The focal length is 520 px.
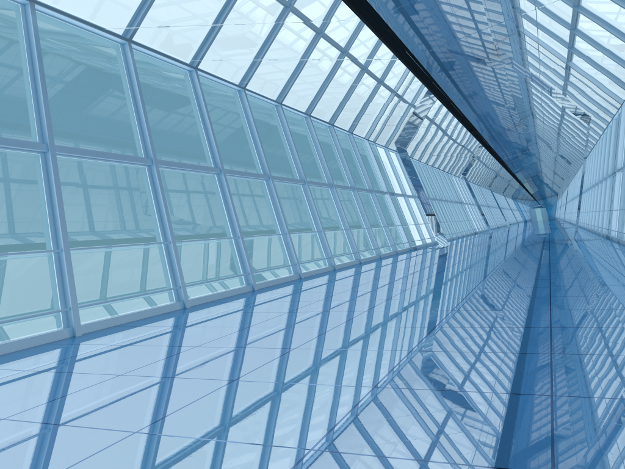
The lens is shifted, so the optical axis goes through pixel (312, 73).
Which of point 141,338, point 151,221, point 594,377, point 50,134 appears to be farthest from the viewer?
point 151,221

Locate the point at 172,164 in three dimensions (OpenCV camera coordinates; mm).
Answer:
(-2422, 1576, 8935)

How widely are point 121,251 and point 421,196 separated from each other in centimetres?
3203

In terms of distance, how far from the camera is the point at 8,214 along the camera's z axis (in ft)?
160

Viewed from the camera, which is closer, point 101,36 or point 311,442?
point 311,442

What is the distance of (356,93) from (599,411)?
9382mm

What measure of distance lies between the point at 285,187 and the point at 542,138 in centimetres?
1892

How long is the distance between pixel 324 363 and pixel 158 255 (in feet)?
137

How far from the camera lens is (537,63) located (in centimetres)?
1064

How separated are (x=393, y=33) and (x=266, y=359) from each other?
16.1 ft

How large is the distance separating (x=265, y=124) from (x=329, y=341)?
116 feet

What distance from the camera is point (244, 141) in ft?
131

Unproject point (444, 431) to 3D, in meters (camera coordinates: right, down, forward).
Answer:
(0.62, 1.69, 2.44)

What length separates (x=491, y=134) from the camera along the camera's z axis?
1712cm

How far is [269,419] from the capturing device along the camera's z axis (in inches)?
108

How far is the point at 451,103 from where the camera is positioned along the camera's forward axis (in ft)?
41.1

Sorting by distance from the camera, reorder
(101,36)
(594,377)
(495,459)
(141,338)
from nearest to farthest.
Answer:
(495,459), (594,377), (141,338), (101,36)

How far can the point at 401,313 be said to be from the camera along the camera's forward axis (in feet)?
19.0

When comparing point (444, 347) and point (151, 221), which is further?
point (151, 221)

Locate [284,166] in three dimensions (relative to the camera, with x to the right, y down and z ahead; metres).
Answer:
(-2.01, 6.58, 36.55)

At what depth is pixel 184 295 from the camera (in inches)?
300

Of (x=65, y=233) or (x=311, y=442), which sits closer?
(x=311, y=442)

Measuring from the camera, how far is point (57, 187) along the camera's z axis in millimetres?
6496
